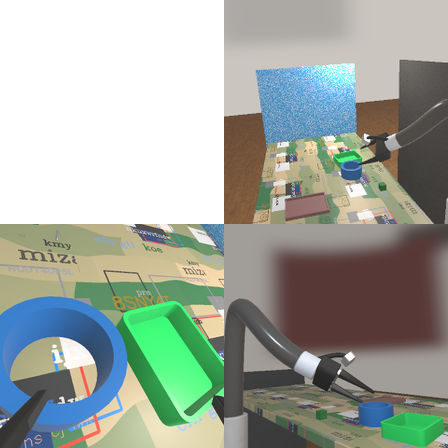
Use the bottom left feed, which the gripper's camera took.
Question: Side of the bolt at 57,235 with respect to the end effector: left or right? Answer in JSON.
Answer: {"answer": "left"}

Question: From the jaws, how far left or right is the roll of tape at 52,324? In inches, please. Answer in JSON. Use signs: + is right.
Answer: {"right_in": -2.8}

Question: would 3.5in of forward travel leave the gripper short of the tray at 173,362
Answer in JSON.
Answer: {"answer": true}

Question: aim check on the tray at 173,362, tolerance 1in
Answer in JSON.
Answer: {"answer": false}

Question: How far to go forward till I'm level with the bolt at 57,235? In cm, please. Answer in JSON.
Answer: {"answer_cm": 21.6}

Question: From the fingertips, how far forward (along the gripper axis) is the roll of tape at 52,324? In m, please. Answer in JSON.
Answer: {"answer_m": 0.073}

